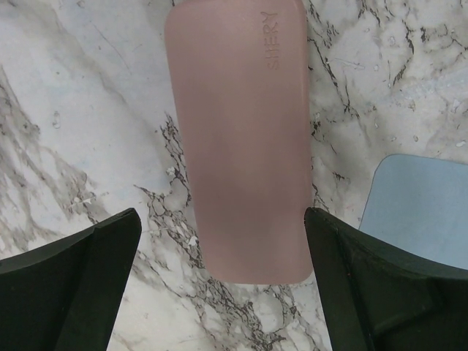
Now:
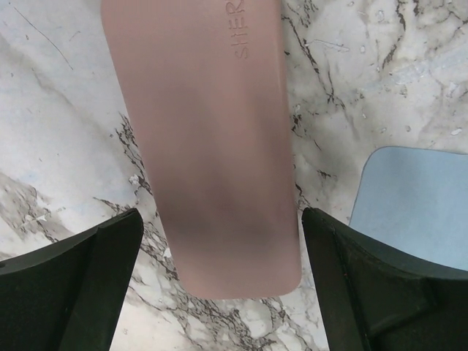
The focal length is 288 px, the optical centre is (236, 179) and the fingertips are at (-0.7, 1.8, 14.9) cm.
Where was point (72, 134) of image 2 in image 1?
[124, 129]
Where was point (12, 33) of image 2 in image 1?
[89, 44]
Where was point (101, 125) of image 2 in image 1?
[148, 122]
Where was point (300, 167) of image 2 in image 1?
[317, 169]
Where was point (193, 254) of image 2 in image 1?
[218, 237]
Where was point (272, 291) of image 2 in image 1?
[285, 278]
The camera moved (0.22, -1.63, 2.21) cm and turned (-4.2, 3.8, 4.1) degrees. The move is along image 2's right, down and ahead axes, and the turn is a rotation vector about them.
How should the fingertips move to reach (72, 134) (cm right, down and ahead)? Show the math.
In image 1: (124, 129)
Lens distortion: small
With the camera's turn undone = (124, 129) rotated by (4.2, -3.8, -4.1) degrees = (95, 114)
Disparity in x = 95 − 72 = 23 px
Pixels from centre = 95 − 236 = -141 px
Depth = (focal length × move right − pixels from centre × move ahead) / disparity = (288 × 0.22 − (-141) × 2.21) / 23 = (63.36 − (-311.61)) / 23 = 374.97 / 23 = 16.3 cm
Right of the camera = (x − centre x) × depth / focal length = (72 − 236) × 16.3 / 288 = -9.3 cm
Down from the camera = (y − centre y) × depth / focal length = (134 − 179) × 16.3 / 288 = -2.5 cm
Offset = (right, down, depth) − fingertips = (-9.3, -2.5, 16.3) − (-0.7, 1.8, 14.9) = (-8.6, -4.3, 1.4) cm
Between the fingers? no
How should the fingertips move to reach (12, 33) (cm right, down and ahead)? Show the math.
In image 1: (89, 44)
Lens distortion: small
With the camera's turn undone = (89, 44) rotated by (4.2, -3.8, -4.1) degrees = (47, 24)
Disparity in x = 47 − 12 = 35 px
Pixels from centre = 47 − 236 = -189 px
Depth = (focal length × move right − pixels from centre × move ahead) / disparity = (288 × 0.22 − (-189) × 2.21) / 35 = (63.36 − (-417.69)) / 35 = 481.05 / 35 = 13.7 cm
Right of the camera ≈ -10.8 cm
Down from the camera ≈ -7.0 cm
Offset = (right, down, depth) − fingertips = (-10.8, -7.0, 13.7) − (-0.7, 1.8, 14.9) = (-10.1, -8.8, -1.2) cm
Between the fingers? no
